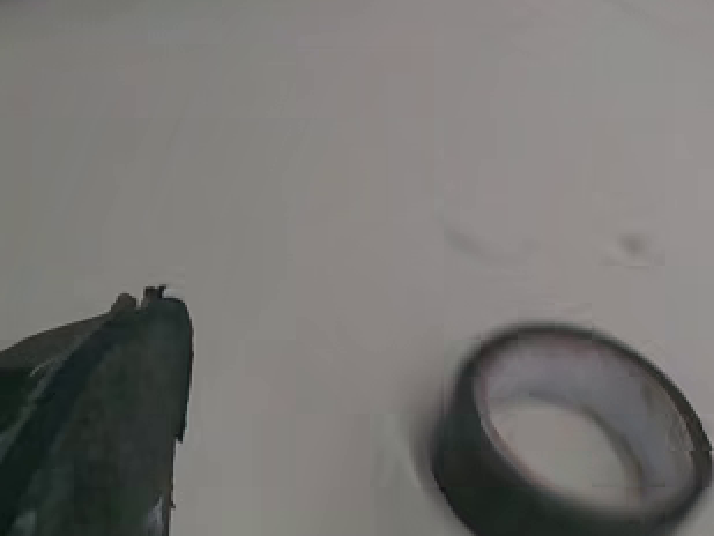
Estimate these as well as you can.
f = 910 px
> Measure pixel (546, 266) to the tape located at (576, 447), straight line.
5.7 centimetres
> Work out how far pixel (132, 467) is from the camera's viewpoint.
8.3 centimetres
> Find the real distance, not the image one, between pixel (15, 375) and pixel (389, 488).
11.0 centimetres
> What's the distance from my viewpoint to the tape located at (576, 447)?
18.0 centimetres
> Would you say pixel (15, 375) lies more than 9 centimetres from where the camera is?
no
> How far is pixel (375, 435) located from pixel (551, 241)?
8.0 centimetres
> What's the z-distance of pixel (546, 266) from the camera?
22.4 centimetres
